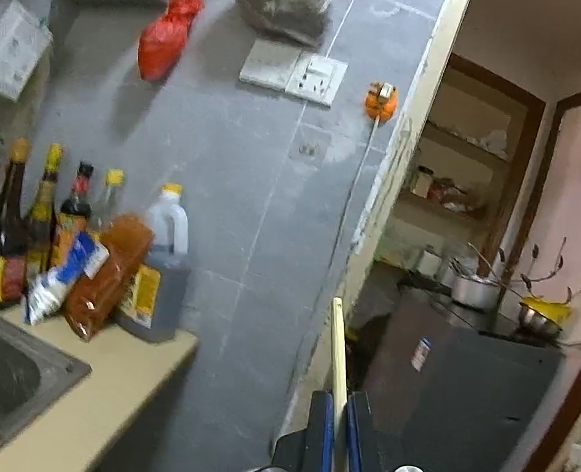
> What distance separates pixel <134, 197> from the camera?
0.666 metres or so.
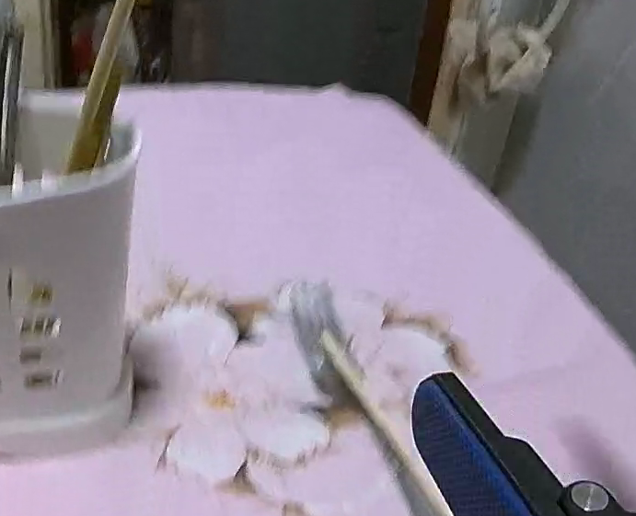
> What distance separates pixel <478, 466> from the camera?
0.089 metres or so.
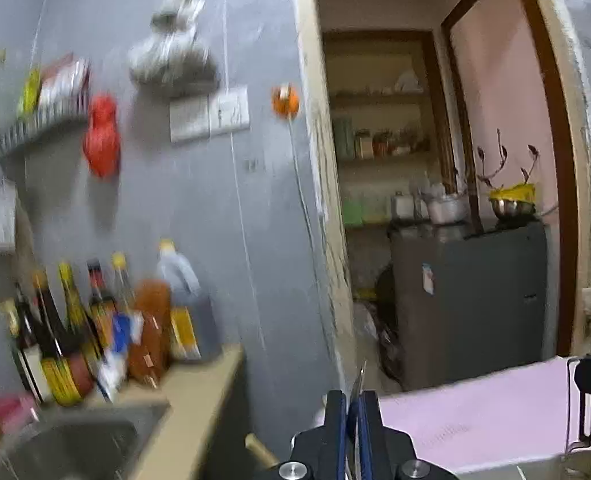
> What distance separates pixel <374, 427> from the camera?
0.087 metres or so.
